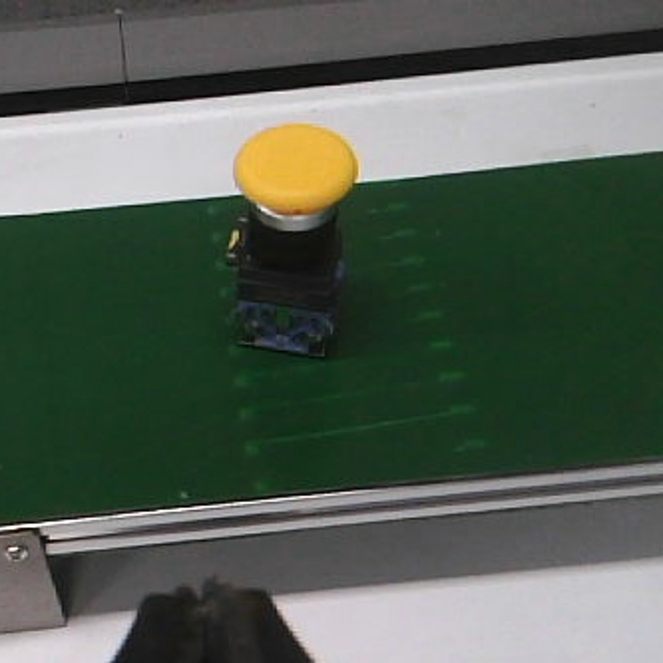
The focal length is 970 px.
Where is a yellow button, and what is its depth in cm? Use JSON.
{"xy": [297, 170], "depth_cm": 29.9}
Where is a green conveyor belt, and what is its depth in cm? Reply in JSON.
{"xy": [22, 369], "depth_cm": 35.4}
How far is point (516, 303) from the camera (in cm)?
36.3
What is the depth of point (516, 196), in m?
0.397
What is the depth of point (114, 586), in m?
0.378
